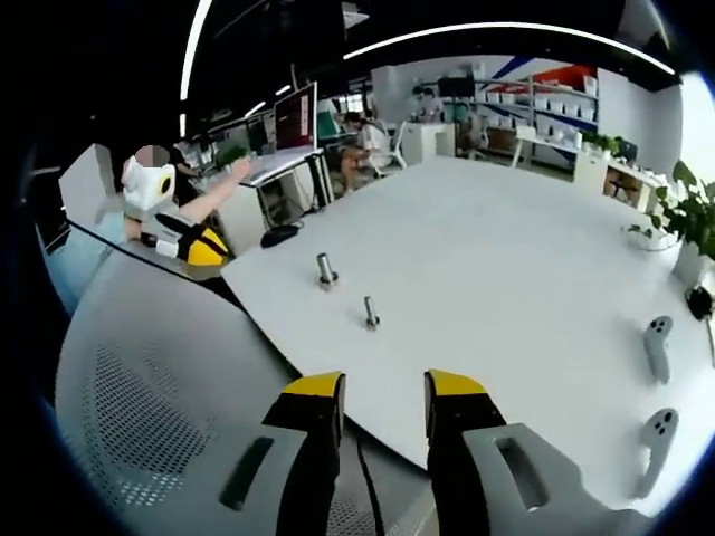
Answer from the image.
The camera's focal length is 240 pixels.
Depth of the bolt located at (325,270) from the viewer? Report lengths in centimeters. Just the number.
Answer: 40.2
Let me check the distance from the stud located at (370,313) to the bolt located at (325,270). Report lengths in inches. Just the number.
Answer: 4.7
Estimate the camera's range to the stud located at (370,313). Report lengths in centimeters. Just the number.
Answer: 33.2
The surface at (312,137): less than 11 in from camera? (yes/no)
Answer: No.
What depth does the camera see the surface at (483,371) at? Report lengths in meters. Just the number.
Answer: 0.250
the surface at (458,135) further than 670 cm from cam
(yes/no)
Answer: No.
